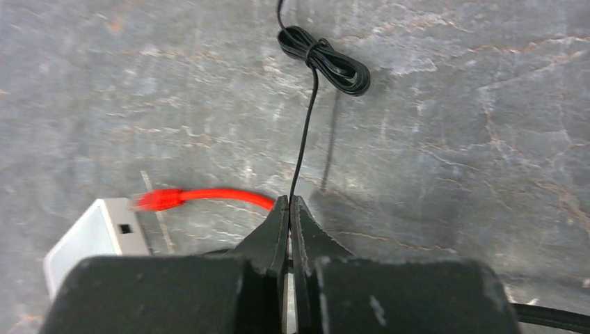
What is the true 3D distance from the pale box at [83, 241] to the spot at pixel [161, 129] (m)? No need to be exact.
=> 0.11 metres
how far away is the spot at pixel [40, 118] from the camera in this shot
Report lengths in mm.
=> 319 millimetres
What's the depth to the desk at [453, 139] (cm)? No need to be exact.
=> 14 centimetres
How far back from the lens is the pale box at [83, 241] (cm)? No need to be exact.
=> 23 centimetres
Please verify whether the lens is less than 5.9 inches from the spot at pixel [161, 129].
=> no
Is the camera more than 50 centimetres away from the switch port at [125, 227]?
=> no
